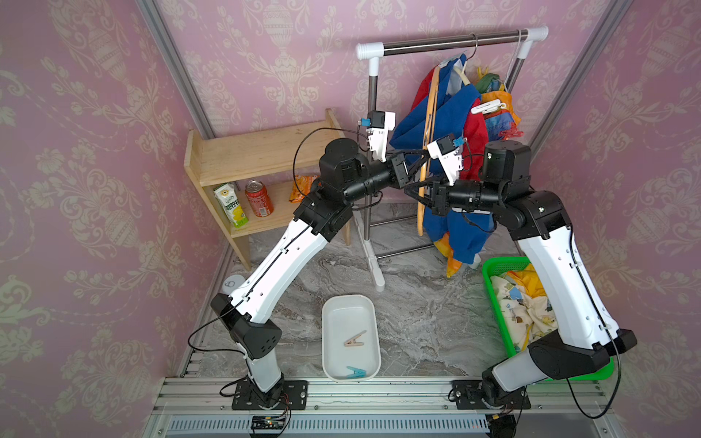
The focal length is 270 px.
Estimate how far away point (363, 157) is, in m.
0.44
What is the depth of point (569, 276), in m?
0.41
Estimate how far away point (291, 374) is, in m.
0.79
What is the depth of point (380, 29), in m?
0.75
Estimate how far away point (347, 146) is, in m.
0.45
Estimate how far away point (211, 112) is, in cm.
93.8
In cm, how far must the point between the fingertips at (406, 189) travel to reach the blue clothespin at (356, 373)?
55.2
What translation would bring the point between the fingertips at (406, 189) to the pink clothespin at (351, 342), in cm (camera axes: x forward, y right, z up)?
23.7, -12.6, -43.7
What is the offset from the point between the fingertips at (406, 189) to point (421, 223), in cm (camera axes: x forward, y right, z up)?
3.0, 4.0, -7.5
